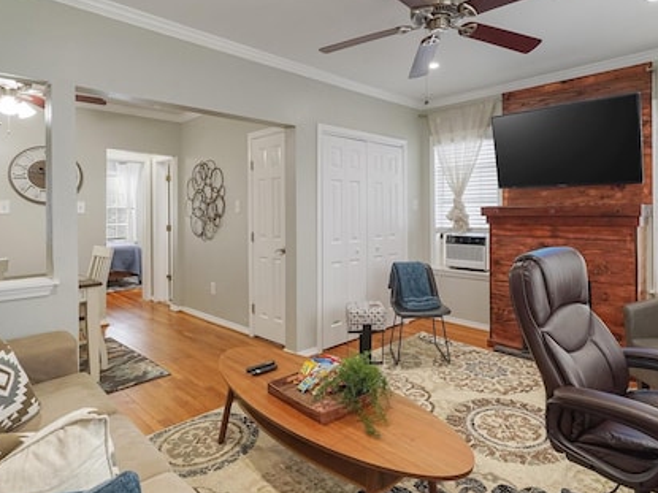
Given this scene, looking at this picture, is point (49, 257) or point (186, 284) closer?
point (49, 257)

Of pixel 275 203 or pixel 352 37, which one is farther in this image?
pixel 275 203

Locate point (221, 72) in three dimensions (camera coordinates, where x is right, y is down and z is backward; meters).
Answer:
(-0.80, -1.34, -3.24)

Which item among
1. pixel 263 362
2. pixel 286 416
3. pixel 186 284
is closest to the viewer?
pixel 286 416

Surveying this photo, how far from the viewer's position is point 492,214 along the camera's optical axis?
3823 mm

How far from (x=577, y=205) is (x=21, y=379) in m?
3.81

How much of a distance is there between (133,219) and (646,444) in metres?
8.95

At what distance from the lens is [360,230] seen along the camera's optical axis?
14.4ft

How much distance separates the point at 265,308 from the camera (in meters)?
4.43

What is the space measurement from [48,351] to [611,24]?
4.00 metres

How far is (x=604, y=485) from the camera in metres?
1.92

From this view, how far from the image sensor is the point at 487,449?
7.49 ft

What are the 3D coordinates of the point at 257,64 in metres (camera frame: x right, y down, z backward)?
(-0.56, -1.50, -3.45)

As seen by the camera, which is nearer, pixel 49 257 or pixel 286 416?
pixel 286 416

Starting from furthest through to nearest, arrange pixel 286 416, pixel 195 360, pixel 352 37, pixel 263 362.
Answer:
pixel 195 360 > pixel 352 37 > pixel 263 362 > pixel 286 416

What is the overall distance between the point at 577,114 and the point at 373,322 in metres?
2.47

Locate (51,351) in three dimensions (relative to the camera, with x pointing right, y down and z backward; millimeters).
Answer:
(-1386, 519, -2401)

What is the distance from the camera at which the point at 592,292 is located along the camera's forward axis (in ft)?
10.7

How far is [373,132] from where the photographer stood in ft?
14.5

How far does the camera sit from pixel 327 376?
1991mm

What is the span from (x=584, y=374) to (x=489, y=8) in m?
1.76

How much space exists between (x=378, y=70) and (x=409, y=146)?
1.32 metres

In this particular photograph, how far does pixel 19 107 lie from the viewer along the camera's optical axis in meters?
3.76
